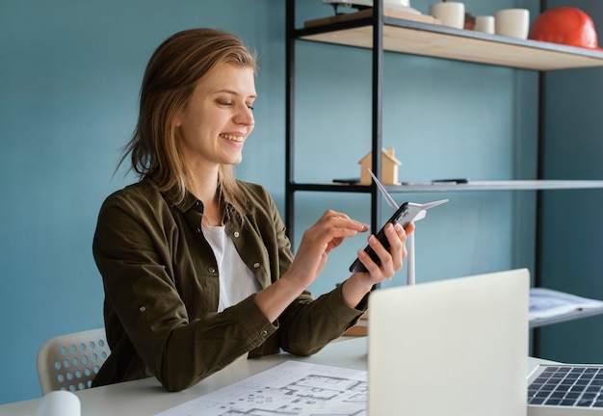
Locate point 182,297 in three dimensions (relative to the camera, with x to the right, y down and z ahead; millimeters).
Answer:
(-233, 174, 1528)

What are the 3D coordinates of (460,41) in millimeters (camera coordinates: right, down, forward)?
(543, -566, 2658)

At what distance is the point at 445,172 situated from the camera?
3146mm

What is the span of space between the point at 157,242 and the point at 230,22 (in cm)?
126

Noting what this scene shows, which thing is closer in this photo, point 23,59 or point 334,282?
point 23,59

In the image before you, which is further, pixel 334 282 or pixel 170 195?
pixel 334 282

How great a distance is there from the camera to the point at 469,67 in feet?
10.6

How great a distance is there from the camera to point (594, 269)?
132 inches

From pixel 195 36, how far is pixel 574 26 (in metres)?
1.85

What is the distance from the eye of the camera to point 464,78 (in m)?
3.20

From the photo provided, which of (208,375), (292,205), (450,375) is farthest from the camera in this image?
(292,205)

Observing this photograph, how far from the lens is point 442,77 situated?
3.12m

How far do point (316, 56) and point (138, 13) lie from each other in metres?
0.69

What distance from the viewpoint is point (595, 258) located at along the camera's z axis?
11.0 ft

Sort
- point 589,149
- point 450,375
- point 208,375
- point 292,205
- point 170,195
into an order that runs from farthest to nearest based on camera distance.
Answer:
point 589,149, point 292,205, point 170,195, point 208,375, point 450,375

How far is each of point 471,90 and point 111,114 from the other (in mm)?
1587

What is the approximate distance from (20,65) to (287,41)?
88 centimetres

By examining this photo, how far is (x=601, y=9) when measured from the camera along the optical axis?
328 cm

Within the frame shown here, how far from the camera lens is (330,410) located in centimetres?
117

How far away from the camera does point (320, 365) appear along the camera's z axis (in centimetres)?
146

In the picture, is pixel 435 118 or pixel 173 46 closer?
pixel 173 46

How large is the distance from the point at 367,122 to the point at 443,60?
47 cm

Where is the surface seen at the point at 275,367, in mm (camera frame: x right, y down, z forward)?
(-49, 294, 1438)
